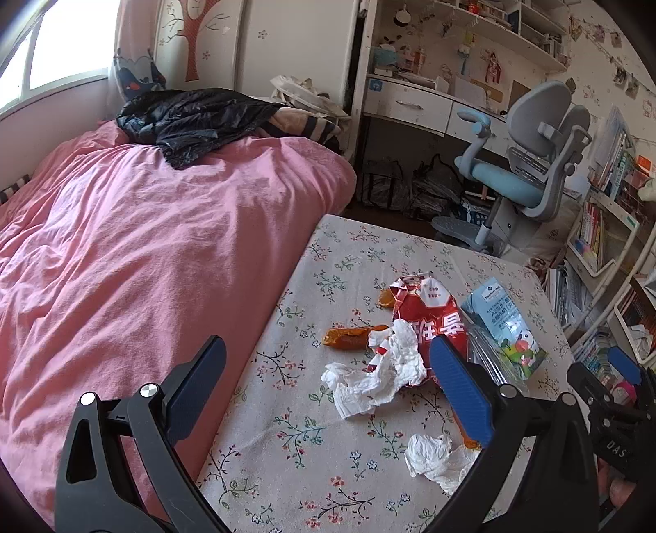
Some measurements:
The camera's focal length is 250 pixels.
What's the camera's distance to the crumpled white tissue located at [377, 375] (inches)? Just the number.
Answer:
8
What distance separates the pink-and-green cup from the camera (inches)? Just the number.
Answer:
pink-and-green cup not visible
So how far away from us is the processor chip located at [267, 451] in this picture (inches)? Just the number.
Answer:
not found
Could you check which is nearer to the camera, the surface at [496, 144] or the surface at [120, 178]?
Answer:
surface at [120, 178]
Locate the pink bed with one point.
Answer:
[144, 246]
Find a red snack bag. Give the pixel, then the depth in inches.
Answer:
[431, 324], 10 inches
